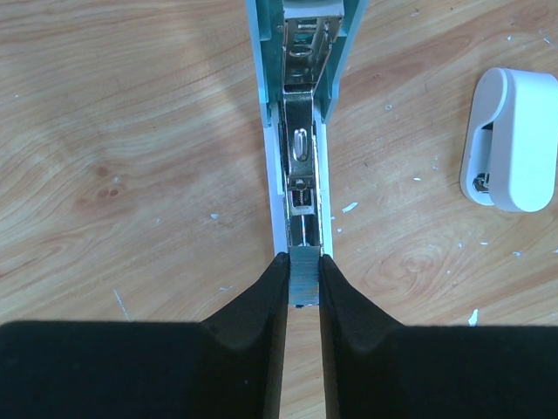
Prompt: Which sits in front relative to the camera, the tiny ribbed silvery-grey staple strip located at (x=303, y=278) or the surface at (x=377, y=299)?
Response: The tiny ribbed silvery-grey staple strip located at (x=303, y=278), by the look of it.

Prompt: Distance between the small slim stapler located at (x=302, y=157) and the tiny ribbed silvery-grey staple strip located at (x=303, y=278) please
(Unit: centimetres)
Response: It comes to 4.8 centimetres.

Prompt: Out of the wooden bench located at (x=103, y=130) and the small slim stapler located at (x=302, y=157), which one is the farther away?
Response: The wooden bench sits farther back.

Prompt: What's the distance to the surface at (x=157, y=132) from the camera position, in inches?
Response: Somewhere near 7.4 inches.

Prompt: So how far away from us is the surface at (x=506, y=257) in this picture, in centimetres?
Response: Around 20.3 centimetres.

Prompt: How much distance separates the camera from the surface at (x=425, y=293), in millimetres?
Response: Roughly 206 millimetres.

